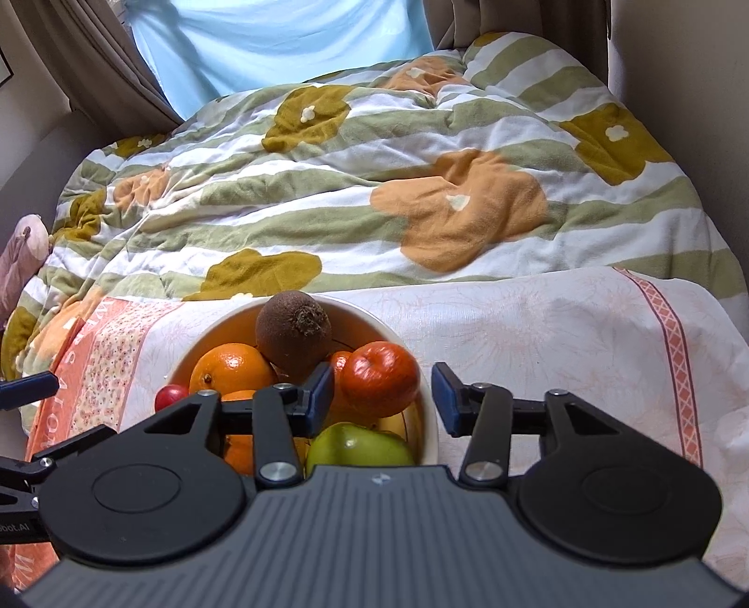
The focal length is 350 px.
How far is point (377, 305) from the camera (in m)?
0.275
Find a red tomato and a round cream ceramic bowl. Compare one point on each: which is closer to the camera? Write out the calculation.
Red tomato: pixel (380, 374), depth ≈ 13.9 cm
Round cream ceramic bowl: pixel (355, 328), depth ≈ 21.7 cm
Depths: 13.9 < 21.7
Closer to the camera: red tomato
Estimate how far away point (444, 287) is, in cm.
27.6
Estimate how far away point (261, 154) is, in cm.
79.5
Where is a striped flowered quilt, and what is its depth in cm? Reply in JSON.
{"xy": [490, 161], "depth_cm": 56.9}
